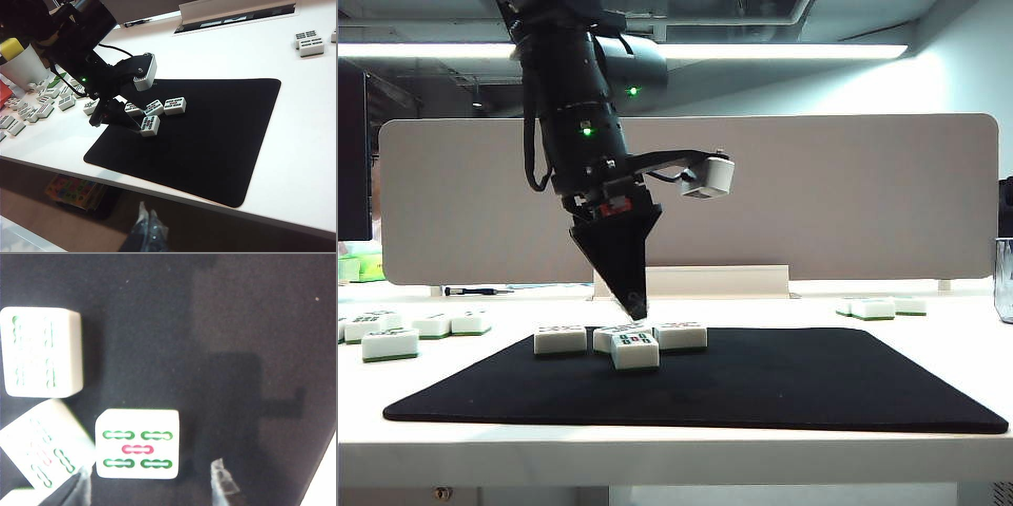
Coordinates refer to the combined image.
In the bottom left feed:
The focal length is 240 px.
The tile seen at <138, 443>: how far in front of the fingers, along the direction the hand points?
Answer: 3.5 cm
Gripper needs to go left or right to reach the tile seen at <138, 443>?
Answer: left
